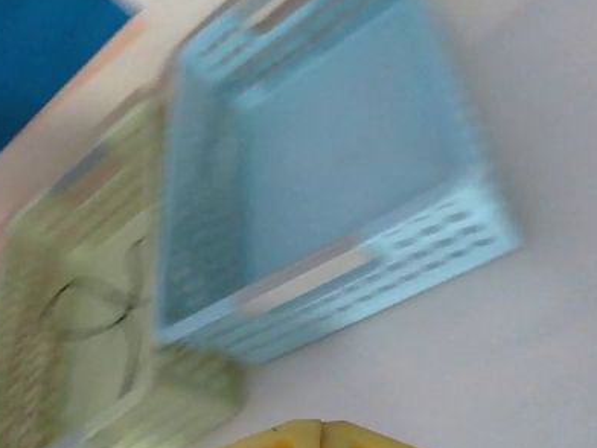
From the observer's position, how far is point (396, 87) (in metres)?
0.442

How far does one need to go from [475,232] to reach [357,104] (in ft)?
0.651

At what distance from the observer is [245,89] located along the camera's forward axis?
55.0 cm

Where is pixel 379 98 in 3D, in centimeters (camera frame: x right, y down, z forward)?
(6.1, -9.4, 45.0)

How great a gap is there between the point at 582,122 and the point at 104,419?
1.047 ft

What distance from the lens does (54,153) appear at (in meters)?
0.592

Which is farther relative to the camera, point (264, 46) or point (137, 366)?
point (264, 46)

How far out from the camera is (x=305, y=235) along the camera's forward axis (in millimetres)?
429

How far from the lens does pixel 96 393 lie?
0.503 m

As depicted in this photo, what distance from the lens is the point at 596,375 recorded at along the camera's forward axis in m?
0.262

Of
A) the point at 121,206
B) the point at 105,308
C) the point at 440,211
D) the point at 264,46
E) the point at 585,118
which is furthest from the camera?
the point at 121,206

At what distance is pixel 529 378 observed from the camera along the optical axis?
0.921ft

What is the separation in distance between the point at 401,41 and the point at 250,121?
0.515 ft

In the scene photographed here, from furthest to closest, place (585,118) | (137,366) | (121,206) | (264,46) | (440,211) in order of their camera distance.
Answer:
(121,206) → (264,46) → (137,366) → (585,118) → (440,211)

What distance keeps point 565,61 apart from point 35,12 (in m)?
0.410

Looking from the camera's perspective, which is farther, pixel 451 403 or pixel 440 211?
pixel 451 403

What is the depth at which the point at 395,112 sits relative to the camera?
430 mm

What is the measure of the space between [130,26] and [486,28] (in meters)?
0.298

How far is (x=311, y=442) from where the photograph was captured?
0.081 meters

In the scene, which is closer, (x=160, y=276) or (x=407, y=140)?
(x=160, y=276)

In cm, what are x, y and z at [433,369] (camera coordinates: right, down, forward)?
(7.2, 7.8, 31.6)

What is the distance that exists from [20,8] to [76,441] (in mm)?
349

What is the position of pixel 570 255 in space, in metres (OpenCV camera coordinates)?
(0.137, 0.016, 0.297)
